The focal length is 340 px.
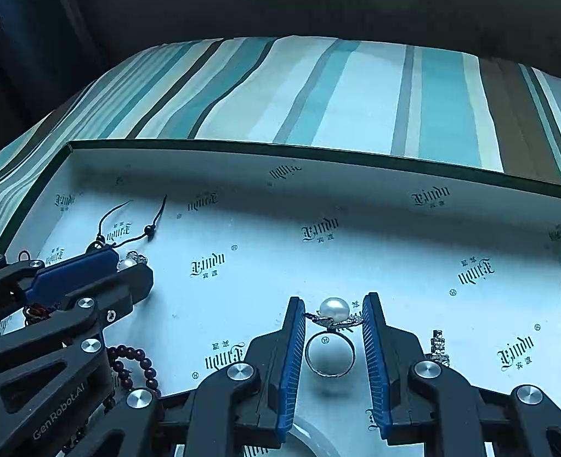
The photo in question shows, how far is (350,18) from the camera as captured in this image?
1.588 ft

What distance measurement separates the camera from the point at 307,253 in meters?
0.160

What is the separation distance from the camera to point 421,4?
16.37 inches

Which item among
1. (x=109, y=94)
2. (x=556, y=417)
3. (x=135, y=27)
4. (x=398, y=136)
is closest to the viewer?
(x=556, y=417)

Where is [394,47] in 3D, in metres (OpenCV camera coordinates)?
(0.110, -0.186, 0.294)

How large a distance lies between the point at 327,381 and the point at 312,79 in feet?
0.732

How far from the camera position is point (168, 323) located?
153 mm

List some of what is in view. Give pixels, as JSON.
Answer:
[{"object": "pearl ring", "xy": [335, 310]}]

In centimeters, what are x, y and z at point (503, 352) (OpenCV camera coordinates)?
(9.1, 5.3, 11.0)

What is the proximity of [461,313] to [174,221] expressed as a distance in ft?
0.516

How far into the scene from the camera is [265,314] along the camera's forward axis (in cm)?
14.6

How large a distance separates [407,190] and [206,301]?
108 mm

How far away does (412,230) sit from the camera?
0.154 metres

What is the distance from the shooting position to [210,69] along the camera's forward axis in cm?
33.9

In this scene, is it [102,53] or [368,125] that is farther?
[102,53]

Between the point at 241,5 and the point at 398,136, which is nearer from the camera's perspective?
the point at 398,136

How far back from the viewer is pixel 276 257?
16.1cm

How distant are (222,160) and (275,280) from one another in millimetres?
69
